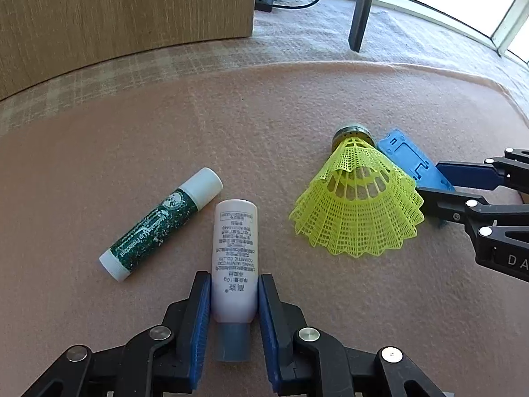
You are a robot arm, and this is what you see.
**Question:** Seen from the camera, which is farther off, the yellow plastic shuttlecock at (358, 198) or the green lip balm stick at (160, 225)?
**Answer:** The yellow plastic shuttlecock

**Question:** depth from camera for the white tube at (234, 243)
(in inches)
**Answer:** 4.6 in

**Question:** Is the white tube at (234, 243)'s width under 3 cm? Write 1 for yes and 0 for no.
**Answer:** 1

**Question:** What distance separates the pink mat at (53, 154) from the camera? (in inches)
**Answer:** 5.9 in

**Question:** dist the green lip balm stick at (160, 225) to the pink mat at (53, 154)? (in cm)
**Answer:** 9.9 cm

